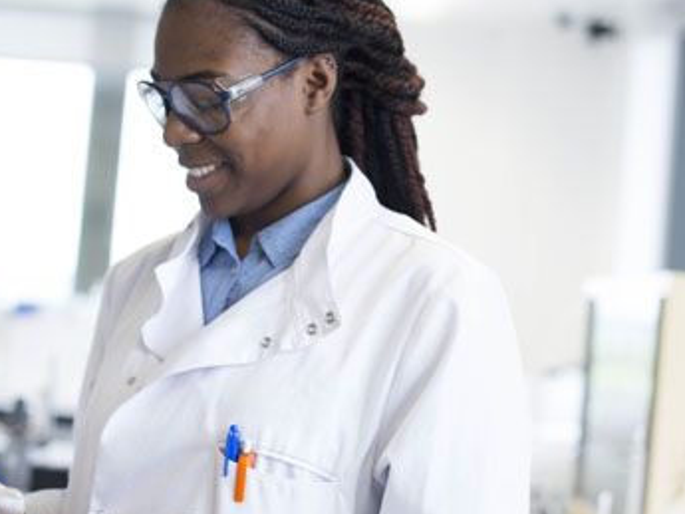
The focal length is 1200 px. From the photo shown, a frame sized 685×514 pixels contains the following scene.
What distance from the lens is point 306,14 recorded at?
1.15 m

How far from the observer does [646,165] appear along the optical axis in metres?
6.28

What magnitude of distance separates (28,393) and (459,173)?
91.2 inches

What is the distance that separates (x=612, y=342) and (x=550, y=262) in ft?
10.4

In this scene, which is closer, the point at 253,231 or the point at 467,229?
the point at 253,231

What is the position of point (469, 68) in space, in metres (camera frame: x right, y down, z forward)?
(0.62, -0.92, 5.87)

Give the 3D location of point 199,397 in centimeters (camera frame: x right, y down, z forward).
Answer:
(-14, 13, 113)

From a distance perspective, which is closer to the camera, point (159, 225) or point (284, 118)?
point (284, 118)

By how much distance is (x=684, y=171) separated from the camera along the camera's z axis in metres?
5.93

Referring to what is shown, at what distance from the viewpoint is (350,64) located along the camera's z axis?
123cm

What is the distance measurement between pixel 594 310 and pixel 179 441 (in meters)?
2.18

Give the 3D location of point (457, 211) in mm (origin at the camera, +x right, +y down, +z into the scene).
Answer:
(531, -212, 5603)

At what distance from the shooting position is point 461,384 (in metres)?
1.05

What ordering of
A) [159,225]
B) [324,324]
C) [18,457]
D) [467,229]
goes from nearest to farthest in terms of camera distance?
[324,324] < [159,225] < [18,457] < [467,229]

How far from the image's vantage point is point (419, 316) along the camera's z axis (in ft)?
3.56

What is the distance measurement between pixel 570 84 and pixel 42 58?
2.97 meters

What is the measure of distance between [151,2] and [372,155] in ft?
16.7

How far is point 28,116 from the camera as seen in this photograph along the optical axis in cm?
608

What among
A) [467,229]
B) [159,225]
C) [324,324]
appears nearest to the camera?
[324,324]

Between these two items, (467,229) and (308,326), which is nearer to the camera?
(308,326)

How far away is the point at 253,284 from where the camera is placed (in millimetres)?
1221

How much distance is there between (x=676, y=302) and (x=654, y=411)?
22 centimetres

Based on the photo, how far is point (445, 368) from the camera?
1051 millimetres
